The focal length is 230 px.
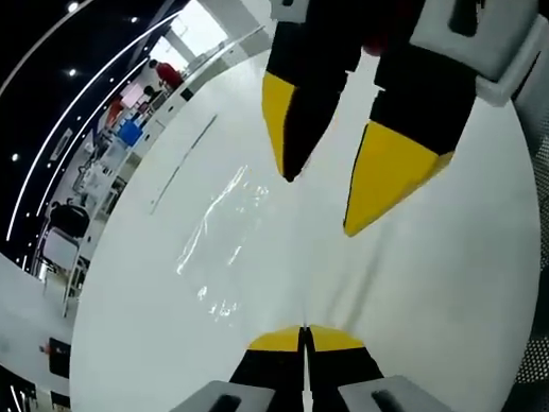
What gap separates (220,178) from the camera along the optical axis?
32.9cm

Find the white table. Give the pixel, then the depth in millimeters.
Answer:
(432, 285), 110 millimeters

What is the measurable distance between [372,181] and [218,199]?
0.260 m

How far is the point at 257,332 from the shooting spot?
0.164 meters

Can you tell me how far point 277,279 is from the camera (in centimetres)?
18.1

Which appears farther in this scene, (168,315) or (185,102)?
(185,102)

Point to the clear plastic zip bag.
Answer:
(222, 229)

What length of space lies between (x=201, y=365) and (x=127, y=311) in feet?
0.813

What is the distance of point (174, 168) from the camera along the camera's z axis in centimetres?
50.0

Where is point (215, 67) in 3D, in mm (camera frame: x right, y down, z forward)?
(-851, -1876, 2561)

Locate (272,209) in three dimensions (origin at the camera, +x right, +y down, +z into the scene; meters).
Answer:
(-0.002, 0.004, 0.230)

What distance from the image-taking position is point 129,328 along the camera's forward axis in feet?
0.955

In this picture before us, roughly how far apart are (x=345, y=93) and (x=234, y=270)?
26.5 centimetres

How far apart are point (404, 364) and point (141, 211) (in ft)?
1.959

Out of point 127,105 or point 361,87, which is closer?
point 361,87

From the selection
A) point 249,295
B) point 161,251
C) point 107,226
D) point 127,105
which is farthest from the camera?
point 127,105

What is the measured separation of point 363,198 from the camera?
71 mm

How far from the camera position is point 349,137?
22.2 centimetres

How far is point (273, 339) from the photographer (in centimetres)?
8.8
